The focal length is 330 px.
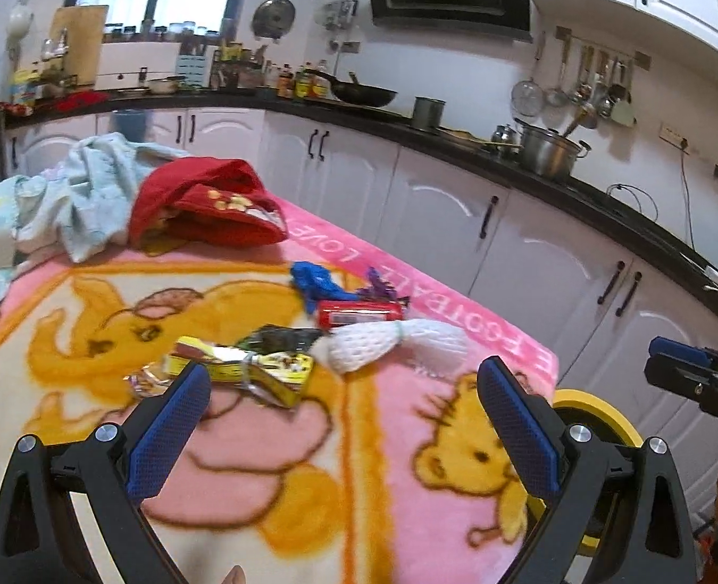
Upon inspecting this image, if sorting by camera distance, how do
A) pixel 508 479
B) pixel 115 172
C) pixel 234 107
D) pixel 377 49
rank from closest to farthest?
pixel 508 479
pixel 115 172
pixel 234 107
pixel 377 49

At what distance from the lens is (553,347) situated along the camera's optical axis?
80.8cm

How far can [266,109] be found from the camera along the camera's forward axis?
1.386 m

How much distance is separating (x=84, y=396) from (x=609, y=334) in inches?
40.06

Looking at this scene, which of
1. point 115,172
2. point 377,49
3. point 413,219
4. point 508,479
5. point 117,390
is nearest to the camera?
point 117,390

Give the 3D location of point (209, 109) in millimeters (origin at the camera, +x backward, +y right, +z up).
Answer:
(-1194, -665, 817)

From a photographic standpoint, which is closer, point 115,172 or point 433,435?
point 433,435

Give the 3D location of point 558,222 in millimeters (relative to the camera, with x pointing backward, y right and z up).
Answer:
(-720, 518, 170)

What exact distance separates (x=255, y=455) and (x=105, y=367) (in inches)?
6.18

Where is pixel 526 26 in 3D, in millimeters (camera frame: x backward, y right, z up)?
(-869, 711, 1059)

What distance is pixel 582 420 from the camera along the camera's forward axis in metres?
0.410

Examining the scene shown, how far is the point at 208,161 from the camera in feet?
1.346

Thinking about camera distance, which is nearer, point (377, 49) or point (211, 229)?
point (211, 229)

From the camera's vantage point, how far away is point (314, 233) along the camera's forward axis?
1.809ft

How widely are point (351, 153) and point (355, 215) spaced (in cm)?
23.7

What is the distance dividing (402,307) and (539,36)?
1435 millimetres

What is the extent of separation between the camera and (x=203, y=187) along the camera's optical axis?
372 millimetres

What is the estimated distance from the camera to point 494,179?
2.645 feet

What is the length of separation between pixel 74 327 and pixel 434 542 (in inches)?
14.78

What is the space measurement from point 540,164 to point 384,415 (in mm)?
1061

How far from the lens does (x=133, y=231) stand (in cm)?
36.2

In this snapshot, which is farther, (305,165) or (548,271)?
(305,165)

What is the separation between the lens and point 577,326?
74.3 centimetres
